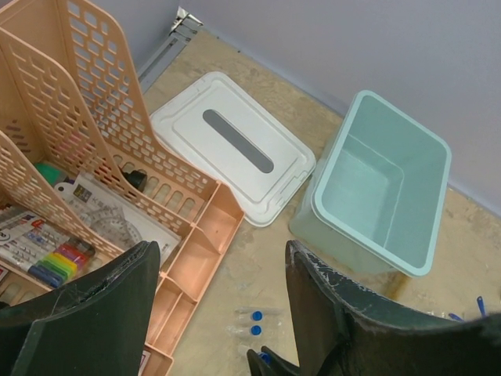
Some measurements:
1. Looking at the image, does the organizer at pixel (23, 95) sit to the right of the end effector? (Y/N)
N
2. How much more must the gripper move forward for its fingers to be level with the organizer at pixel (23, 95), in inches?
approximately 10.0 in
